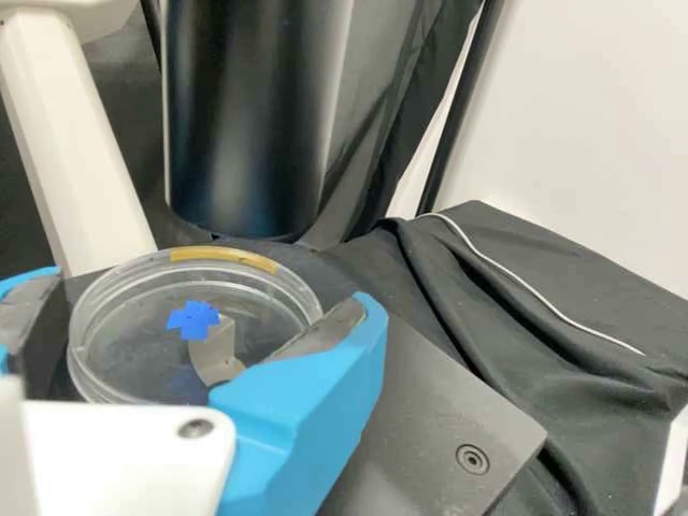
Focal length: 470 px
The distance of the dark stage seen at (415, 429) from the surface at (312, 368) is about 0.108 m.
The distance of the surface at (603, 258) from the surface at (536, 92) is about 0.297 m.
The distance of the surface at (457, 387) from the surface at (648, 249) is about 0.706 m.
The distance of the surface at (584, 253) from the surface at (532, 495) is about 0.508 m.
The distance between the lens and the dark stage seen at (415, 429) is 0.179 m.
